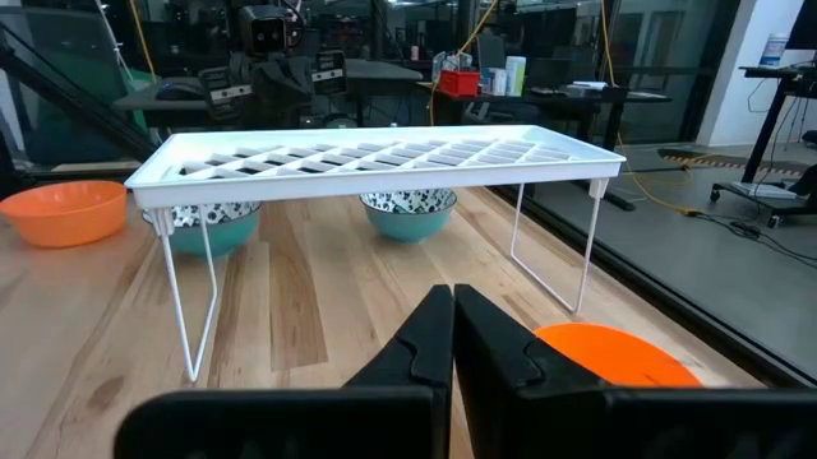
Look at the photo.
If the white lattice-patterned tray at (x=208, y=167) gets towed away from the middle of the image, which side goes first, left or right? -> Left
Would the white lattice-patterned tray at (x=208, y=167) be cut away before the middle if you cropped the photo bit by bit from its left side? -> Yes
